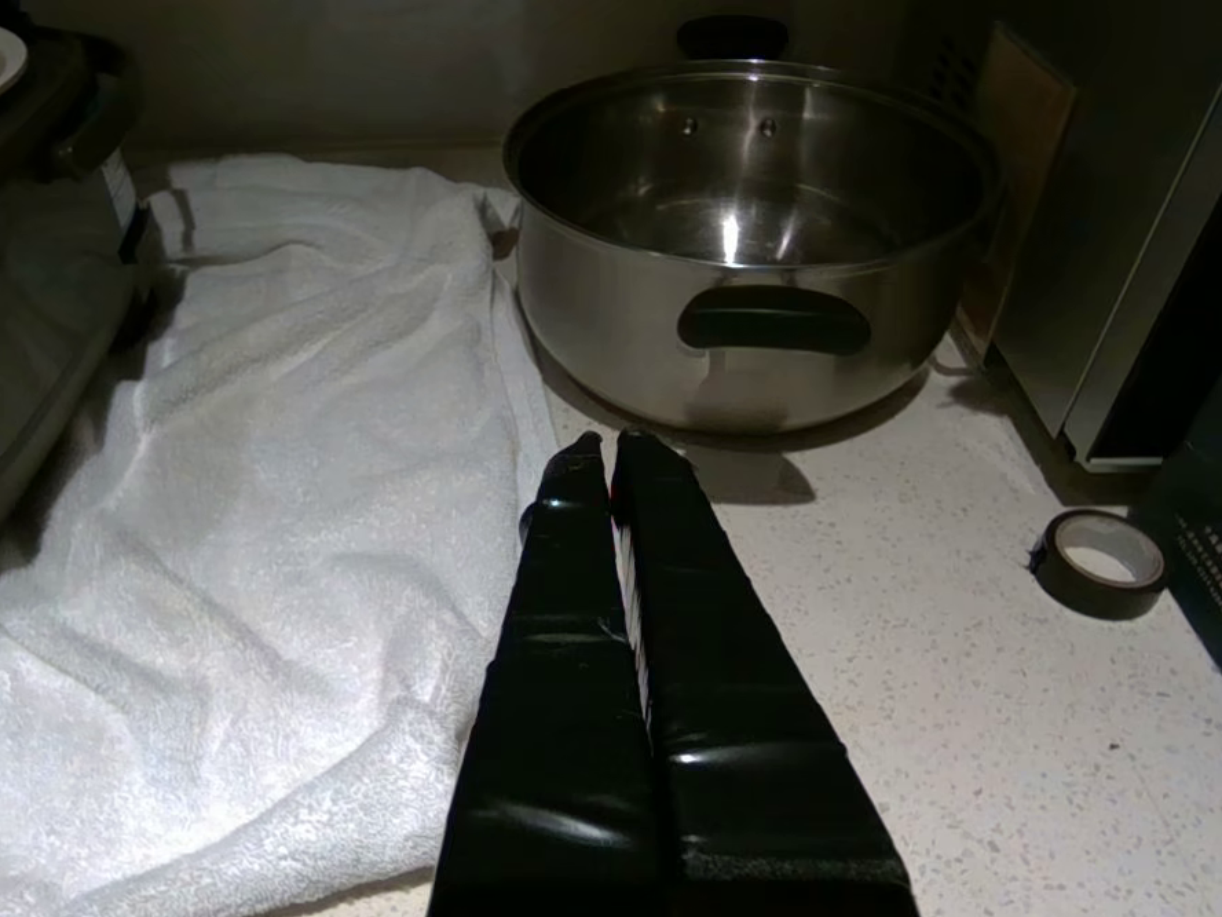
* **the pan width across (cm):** 21.2
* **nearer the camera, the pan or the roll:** roll
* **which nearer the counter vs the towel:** counter
